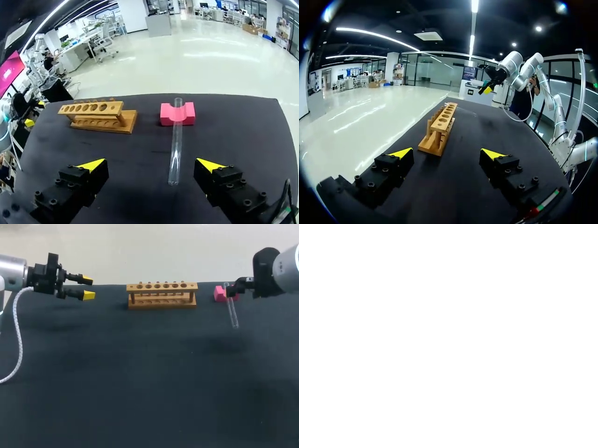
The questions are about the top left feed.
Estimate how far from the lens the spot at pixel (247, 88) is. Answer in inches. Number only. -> 50.8
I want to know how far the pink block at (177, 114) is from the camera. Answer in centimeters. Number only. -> 28.1
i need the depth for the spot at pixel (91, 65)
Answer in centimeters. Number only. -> 284.1
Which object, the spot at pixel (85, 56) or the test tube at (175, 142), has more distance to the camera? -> spot at pixel (85, 56)
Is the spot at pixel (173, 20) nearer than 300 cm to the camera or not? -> No
